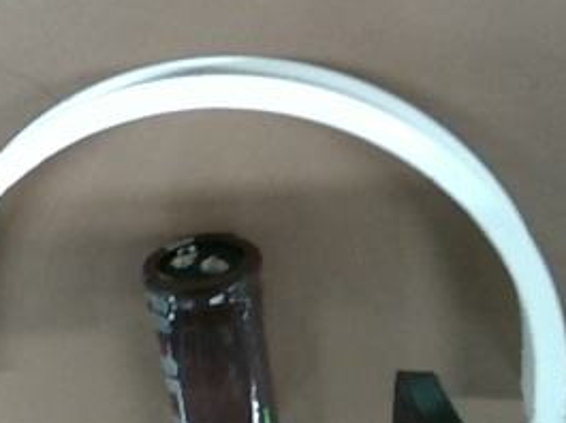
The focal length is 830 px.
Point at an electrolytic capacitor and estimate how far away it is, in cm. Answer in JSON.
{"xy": [212, 370], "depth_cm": 19.5}
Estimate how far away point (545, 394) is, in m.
0.191
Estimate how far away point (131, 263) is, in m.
0.219
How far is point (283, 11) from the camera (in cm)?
19.7
